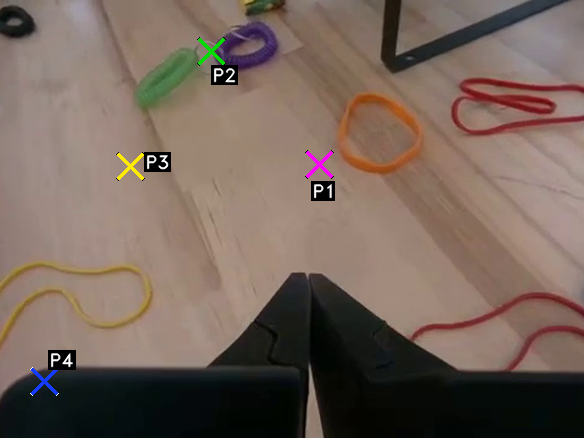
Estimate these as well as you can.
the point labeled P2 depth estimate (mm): 327
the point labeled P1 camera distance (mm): 248
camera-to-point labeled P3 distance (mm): 265
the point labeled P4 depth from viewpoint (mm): 33
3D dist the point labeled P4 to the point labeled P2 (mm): 336
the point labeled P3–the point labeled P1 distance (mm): 129
